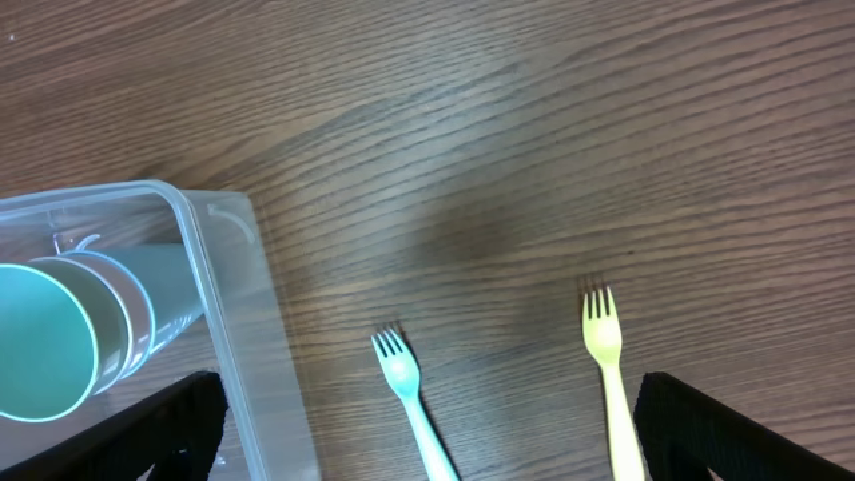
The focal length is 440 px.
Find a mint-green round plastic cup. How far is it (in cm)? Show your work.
Pixel: (48, 345)
Opposite edges: (49, 275), (49, 420)
Size in the image = 420 - 275 = 145 px
Real size ~ 7.0 cm
Distance = focal length * real size / size in the image = 440 * 7.0 / 145 = 21.2 cm
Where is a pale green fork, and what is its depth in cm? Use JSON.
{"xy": [601, 325], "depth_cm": 30.2}
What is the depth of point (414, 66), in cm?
28.9
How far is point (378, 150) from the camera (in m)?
0.299
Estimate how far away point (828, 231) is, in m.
0.286
